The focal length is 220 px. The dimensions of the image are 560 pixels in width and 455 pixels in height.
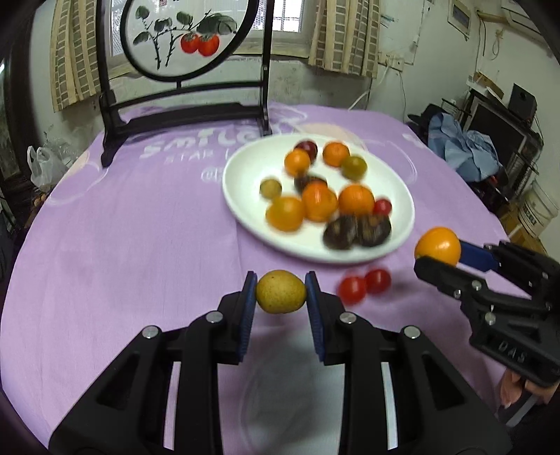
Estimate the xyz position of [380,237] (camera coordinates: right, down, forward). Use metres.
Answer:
(0.104, 0.015, 0.205)

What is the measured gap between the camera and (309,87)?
92.1cm

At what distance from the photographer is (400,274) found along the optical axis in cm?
21.2

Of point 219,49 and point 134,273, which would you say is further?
point 219,49

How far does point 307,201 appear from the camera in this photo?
0.754ft

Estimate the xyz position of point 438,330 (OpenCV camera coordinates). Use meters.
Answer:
(0.171, 0.116, 0.163)

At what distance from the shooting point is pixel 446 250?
114 mm

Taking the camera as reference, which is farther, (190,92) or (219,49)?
(190,92)

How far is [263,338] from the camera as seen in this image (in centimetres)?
16.1

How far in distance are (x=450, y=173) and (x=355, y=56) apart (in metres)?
0.67

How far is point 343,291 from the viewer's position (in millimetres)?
176

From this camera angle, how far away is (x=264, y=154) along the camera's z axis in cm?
32.0

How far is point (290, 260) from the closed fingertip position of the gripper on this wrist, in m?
0.09

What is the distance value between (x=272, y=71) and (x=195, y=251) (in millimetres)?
970

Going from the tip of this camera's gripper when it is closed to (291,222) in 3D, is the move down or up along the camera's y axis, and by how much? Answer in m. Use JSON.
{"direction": "up", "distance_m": 0.035}

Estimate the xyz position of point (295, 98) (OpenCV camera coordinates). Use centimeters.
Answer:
(7.8, -62.8, 95.8)

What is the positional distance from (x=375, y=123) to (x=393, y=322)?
0.50 metres

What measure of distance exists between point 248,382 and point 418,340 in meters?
0.14

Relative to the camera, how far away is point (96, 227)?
0.21m

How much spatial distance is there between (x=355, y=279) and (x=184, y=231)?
0.19 m

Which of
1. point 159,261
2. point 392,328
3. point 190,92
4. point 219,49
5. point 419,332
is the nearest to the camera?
point 419,332

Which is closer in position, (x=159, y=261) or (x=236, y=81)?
(x=159, y=261)

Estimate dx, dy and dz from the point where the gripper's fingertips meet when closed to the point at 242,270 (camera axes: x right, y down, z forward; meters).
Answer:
(-0.036, 0.012, 0.073)

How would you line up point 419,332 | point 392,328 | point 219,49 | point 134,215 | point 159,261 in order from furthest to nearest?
point 219,49
point 134,215
point 159,261
point 392,328
point 419,332

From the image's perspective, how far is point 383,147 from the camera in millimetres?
395

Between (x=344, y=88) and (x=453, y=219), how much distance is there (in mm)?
961

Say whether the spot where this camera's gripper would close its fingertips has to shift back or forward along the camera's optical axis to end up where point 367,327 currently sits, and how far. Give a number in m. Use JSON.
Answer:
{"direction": "back", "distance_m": 0.061}
